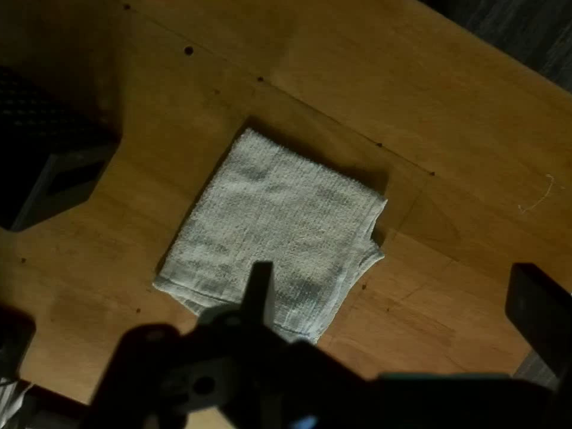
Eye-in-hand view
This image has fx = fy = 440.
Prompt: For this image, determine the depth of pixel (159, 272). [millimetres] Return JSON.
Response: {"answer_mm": 501}

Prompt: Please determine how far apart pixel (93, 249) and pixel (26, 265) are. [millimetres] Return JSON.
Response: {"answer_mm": 81}

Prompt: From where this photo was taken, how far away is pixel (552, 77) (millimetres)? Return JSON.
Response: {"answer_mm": 1283}

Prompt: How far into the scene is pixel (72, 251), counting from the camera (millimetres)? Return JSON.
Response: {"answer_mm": 514}

